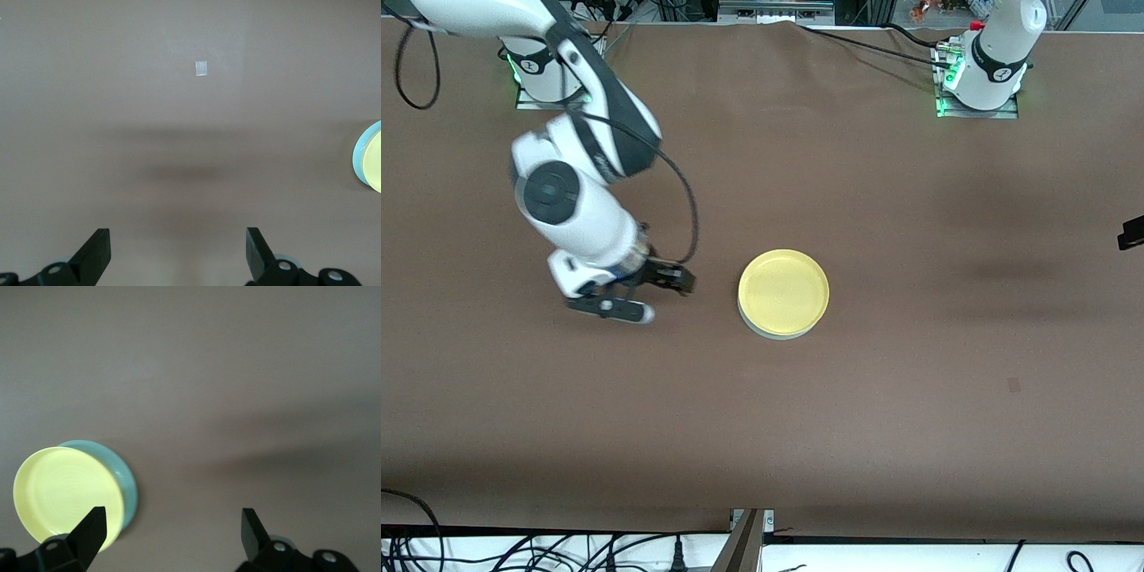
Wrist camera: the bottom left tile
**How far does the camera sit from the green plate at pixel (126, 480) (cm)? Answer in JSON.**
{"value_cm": 36.7}

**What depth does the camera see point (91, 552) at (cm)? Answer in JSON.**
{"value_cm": 12.7}

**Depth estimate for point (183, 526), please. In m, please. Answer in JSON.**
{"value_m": 0.373}

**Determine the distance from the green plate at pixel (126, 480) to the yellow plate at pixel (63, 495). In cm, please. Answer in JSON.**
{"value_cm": 10.3}

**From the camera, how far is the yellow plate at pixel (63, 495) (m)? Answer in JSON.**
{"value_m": 0.362}

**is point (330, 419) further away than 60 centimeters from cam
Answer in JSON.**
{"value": false}

